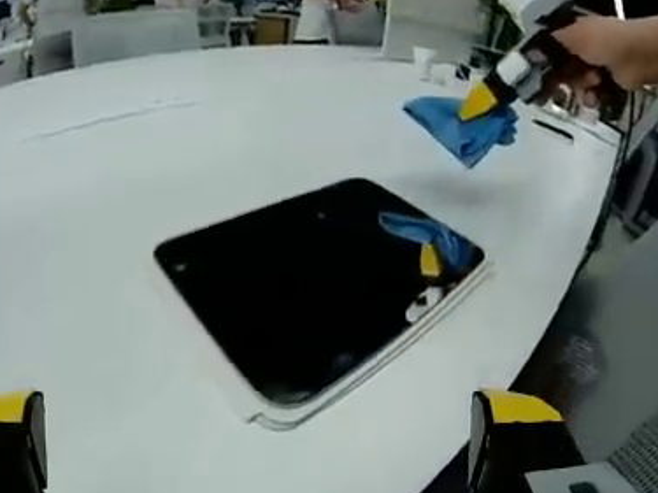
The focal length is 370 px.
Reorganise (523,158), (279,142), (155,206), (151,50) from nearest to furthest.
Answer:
(155,206), (279,142), (523,158), (151,50)

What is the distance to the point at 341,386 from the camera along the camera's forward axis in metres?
0.199

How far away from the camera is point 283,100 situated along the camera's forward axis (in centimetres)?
65.3

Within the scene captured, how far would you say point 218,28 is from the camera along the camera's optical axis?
10.338ft

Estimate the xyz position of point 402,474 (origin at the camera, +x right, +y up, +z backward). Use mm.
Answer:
(44, -115, -163)

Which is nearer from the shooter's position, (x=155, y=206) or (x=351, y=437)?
(x=351, y=437)

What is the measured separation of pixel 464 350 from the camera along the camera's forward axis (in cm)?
23.7

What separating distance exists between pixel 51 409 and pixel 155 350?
75mm

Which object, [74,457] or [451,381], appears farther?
[451,381]

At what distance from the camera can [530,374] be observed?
0.225 metres

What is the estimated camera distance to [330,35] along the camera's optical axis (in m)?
1.611

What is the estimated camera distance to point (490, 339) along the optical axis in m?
0.247

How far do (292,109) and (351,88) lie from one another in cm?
26.0

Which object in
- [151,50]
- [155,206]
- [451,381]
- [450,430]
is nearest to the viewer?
[450,430]

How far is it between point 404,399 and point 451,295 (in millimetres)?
101

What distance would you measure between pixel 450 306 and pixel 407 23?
1.332 meters

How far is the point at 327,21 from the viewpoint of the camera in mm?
1578

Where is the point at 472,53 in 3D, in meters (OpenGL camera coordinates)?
(0.791, 0.970, -1.636)

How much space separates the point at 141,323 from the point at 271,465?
0.122 m

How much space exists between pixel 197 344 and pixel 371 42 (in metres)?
1.852

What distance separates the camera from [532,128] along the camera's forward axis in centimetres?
83.4

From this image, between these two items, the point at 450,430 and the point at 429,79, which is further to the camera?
the point at 429,79

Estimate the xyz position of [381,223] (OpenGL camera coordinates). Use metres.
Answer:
(0.048, 0.021, -0.337)
